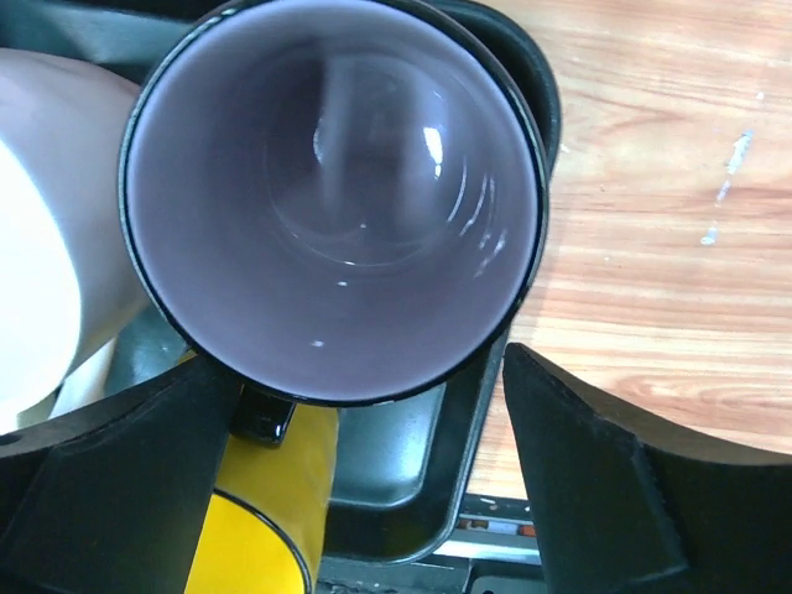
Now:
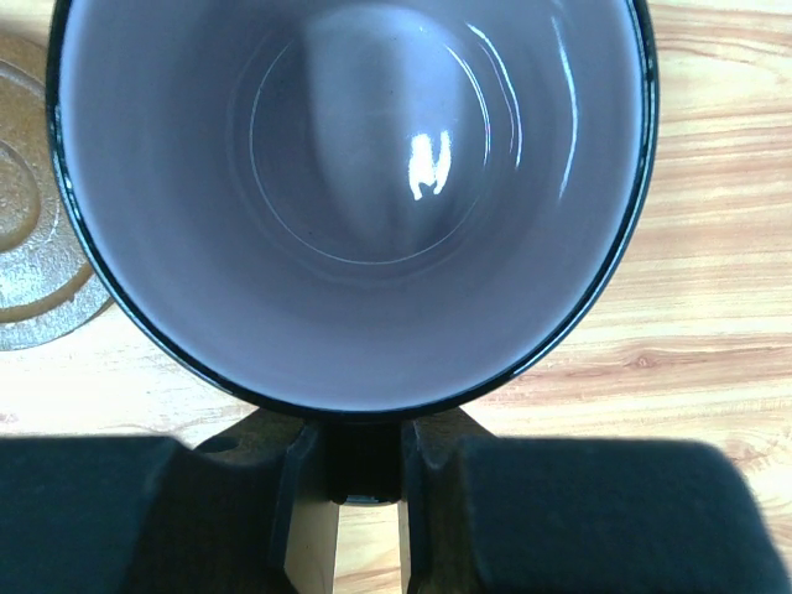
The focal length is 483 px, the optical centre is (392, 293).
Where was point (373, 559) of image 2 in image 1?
[786, 174]
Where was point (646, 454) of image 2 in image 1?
on the gripper
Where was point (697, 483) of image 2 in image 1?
on the gripper
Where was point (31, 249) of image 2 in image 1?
out of view
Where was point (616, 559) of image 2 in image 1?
on the gripper
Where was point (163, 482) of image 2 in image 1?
on the gripper
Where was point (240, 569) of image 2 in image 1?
on the gripper
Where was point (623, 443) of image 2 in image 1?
on the gripper
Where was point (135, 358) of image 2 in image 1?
out of view
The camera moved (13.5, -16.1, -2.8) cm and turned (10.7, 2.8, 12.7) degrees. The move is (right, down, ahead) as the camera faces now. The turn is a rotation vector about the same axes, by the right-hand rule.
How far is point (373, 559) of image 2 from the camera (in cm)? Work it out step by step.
Match in image 1: (786, 174)
Lens distortion: small
Corrected for the turn = (786, 174) rotated by (-10.7, -2.8, -12.7) degrees = (710, 194)
Shift in y = 194 - 559 = -365 px
Pixels from centre = 194 - 293 = -99 px
Depth = (focal length * move down - pixels from centre * move ahead) / shift = (483 * (-16.1) - (-99) * (-2.8)) / (-365) = (-7776.3 - 277.2) / (-365) = -8053.5 / (-365) = 22.1 cm
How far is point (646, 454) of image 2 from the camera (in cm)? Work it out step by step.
Match in image 1: it moves with the camera, so can't triangulate
Depth: about 3.3 cm
